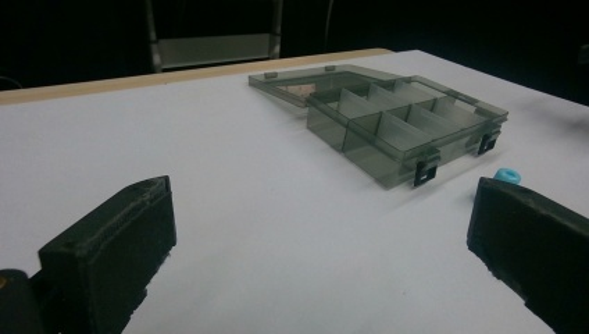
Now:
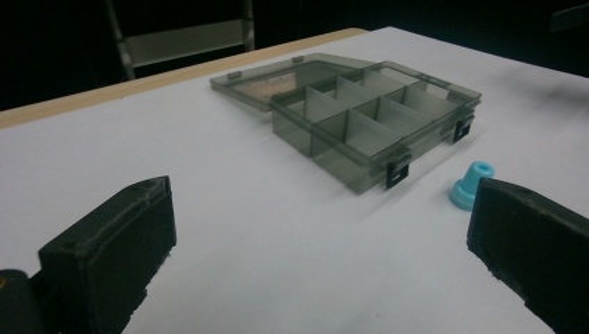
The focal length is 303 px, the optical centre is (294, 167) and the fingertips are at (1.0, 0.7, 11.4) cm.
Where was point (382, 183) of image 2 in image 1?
[410, 181]
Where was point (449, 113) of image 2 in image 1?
[477, 124]
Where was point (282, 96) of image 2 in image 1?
[319, 95]
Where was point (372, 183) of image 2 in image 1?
[401, 180]
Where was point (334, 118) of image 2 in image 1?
[369, 117]
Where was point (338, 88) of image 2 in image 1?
[370, 94]
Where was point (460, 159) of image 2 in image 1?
[484, 170]
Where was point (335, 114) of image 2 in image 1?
[370, 114]
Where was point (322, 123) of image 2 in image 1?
[358, 119]
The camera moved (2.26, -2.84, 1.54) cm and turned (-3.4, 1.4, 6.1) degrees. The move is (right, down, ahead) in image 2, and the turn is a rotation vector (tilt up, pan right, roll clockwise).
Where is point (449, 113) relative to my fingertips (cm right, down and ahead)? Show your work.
Same point in image 1: (477, 124)
Lens distortion: small
Without the rotation = (477, 124) rotated by (3.4, -1.4, -6.1) degrees = (463, 87)
Shift in y = 87 - 113 = -26 px
Pixels from centre = 87 - 167 = -80 px
Depth = (focal length * move down - pixels from centre * move ahead) / shift = (303 * (-2.84) - (-80) * 1.54) / (-26) = (-860.52 - (-123.2)) / (-26) = -737.32 / (-26) = 28.4 cm
Right of the camera = (x - centre x) * depth / focal length = (449 - 294) * 28.4 / 303 = 14.5 cm
Down from the camera = (y - centre y) * depth / focal length = (113 - 167) * 28.4 / 303 = -5.1 cm
From the fingertips = (right, down, depth) - fingertips = (14.5, -5.1, 28.4) - (1.0, 0.7, 11.4) = (13.5, -5.8, 17.0) cm
If I closed now, would that point be between the fingertips? no
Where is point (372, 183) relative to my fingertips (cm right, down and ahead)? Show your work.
Same point in image 1: (401, 180)
Lens distortion: small
Without the rotation = (401, 180) rotated by (3.4, -1.4, -6.1) degrees = (393, 151)
Shift in y = 151 - 183 = -32 px
Pixels from centre = 151 - 167 = -16 px
Depth = (focal length * move down - pixels from centre * move ahead) / shift = (303 * (-2.84) - (-16) * 1.54) / (-32) = (-860.52 - (-24.64)) / (-32) = -835.88 / (-32) = 26.1 cm
Right of the camera = (x - centre x) * depth / focal length = (372 - 294) * 26.1 / 303 = 6.7 cm
Down from the camera = (y - centre y) * depth / focal length = (183 - 167) * 26.1 / 303 = 1.4 cm
From the fingertips = (right, down, depth) - fingertips = (6.7, 1.4, 26.1) - (1.0, 0.7, 11.4) = (5.7, 0.7, 14.7) cm
If I closed now, would that point be between the fingertips? no
